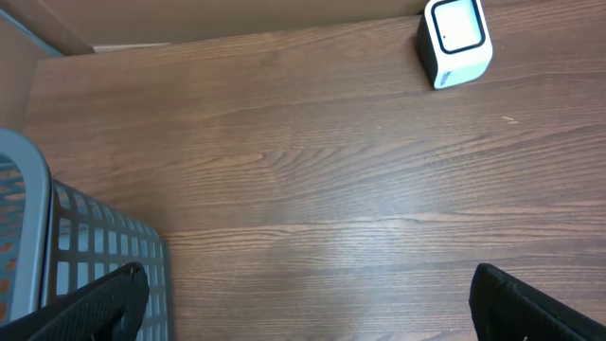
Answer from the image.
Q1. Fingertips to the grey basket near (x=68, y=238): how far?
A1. roughly 0.273 m

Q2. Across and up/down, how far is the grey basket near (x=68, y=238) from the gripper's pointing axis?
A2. left by 0.209 m, down by 0.099 m

